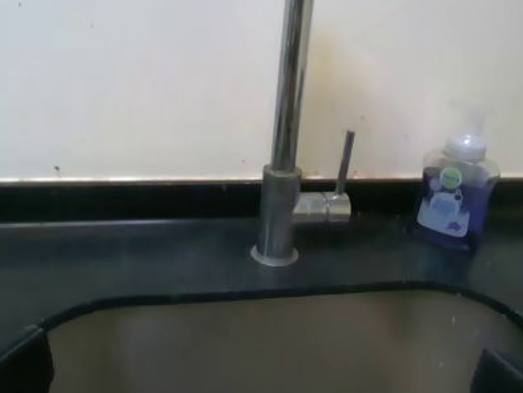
Q: Would sliding the soap bottle at (457, 192) leftward in the image start closing the horizontal gap to the faucet at (290, 123)?
A: Yes.
Q: Treated as a south-up map, would the soap bottle at (457, 192) lie to the south of the faucet at (290, 123)?
A: No.
Q: If a laser pointer's dot moved from the soap bottle at (457, 192) to the faucet at (290, 123) on a screen displaying this picture, would it travel left or right?
A: Left.
